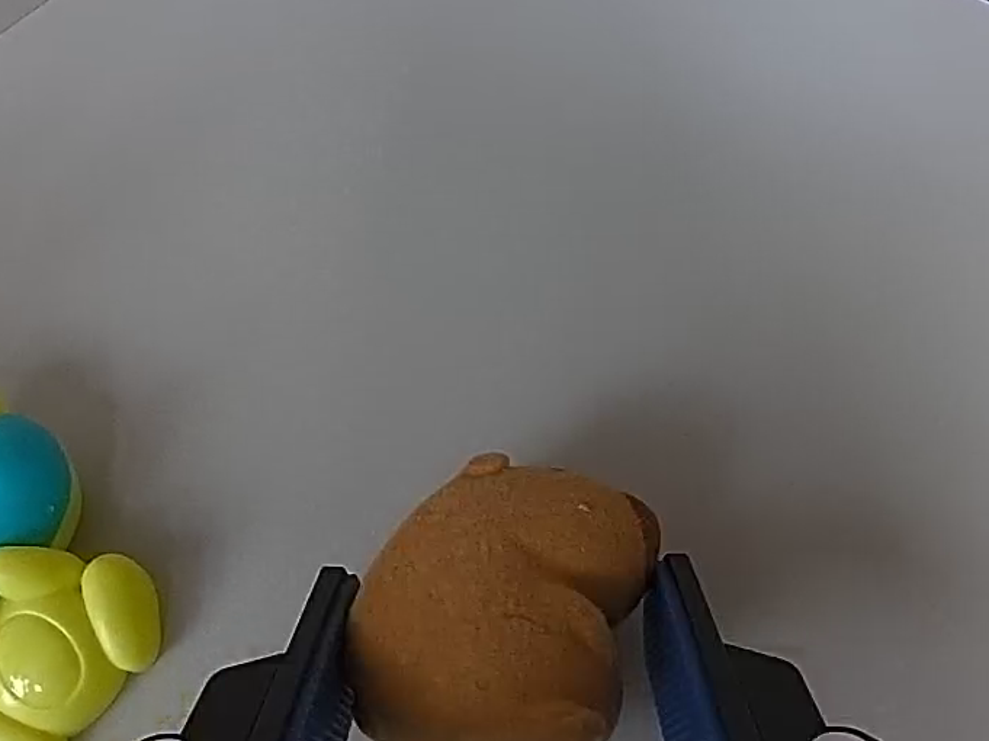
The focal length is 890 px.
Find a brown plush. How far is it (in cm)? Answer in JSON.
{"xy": [491, 606], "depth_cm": 10.2}
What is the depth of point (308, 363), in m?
0.17
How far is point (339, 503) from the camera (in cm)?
15.1
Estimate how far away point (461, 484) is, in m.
0.12
